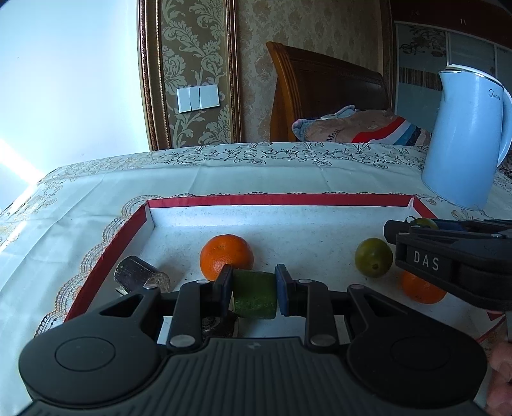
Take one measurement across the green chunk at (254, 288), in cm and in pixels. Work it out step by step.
Actual span ≈ 2.8 cm
Edges: (254, 271), (254, 319)
Span in pixels = 319 - 271 = 48 px
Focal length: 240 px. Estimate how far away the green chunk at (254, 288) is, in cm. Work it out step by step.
Depth = focal length · actual span / span in pixels = 240 · 2.8 / 48 = 14.0 cm
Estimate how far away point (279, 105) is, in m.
1.08
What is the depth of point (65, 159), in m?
0.61
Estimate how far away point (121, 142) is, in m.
0.71
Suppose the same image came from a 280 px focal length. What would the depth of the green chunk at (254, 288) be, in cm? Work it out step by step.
Depth = focal length · actual span / span in pixels = 280 · 2.8 / 48 = 16.3 cm
